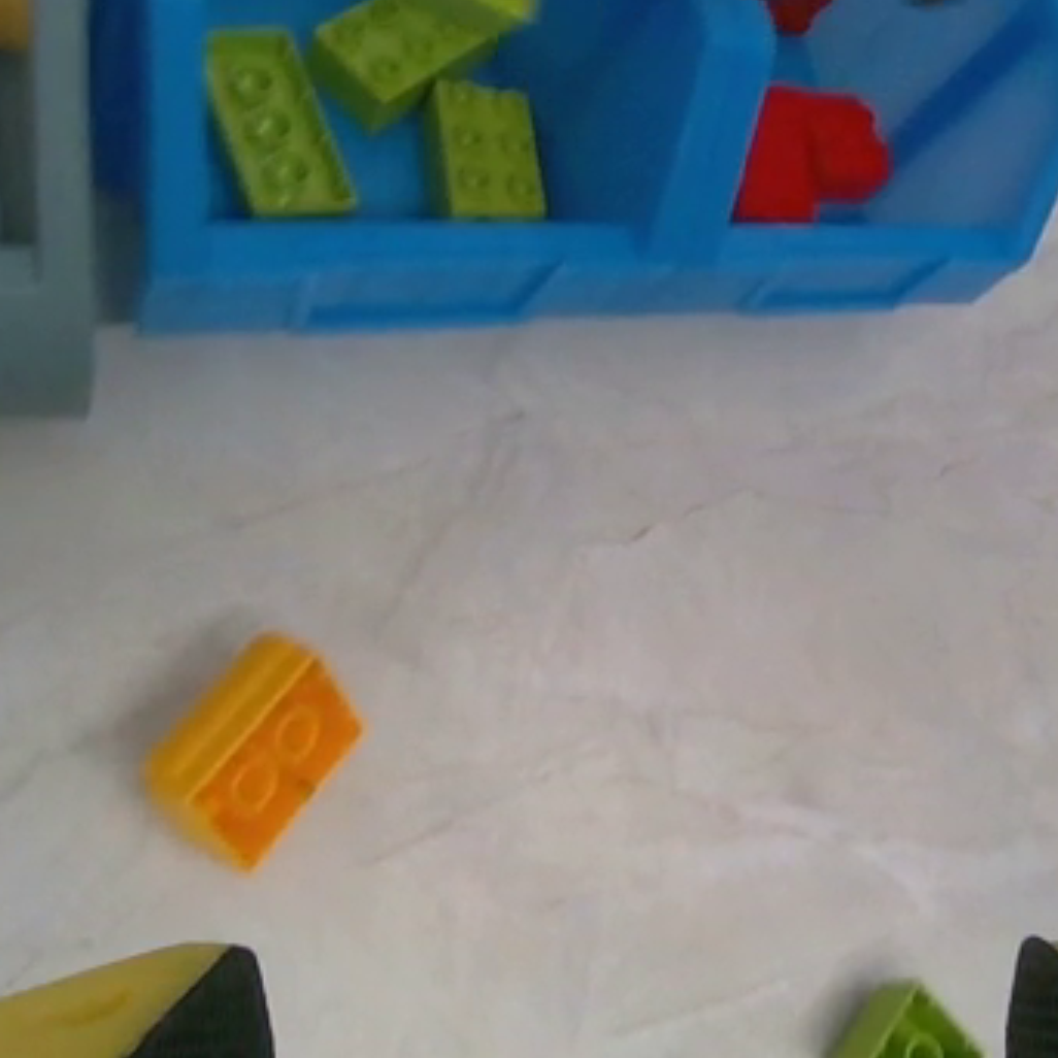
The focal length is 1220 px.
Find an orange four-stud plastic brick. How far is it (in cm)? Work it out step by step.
Position in the image: (255, 747)
Edge pixels: (183, 831), (326, 673)
Size in pixels = √((326 - 183)² + (831 - 673)²) = 213 px
Real size ≈ 4.9 cm
Depth = focal length × real size / size in pixels = 1220 × 4.9 / 213 = 28.1 cm
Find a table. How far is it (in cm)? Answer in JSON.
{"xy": [895, 607], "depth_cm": 42.9}
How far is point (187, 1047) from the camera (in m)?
0.078
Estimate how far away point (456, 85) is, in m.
0.388
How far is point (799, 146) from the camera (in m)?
0.456
